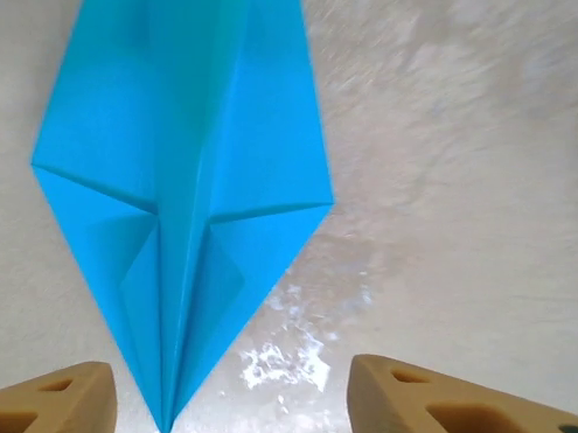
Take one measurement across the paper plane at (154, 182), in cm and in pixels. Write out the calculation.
True size: about 12.1 cm
Edges: (35, 144), (312, 234)
Size in pixels = sqrt((312 - 35)^2 + (234 - 144)^2) = 291 px
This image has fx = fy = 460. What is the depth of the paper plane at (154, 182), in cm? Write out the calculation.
Distance from the camera = focal length * true size / size in pixels = 460 * 12.1 / 291 = 19.1 cm
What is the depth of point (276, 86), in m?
0.202
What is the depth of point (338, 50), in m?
0.211
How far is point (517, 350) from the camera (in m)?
0.244
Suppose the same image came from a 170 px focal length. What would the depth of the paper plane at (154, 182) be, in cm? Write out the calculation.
Distance from the camera = focal length * true size / size in pixels = 170 * 12.1 / 291 = 7.1 cm
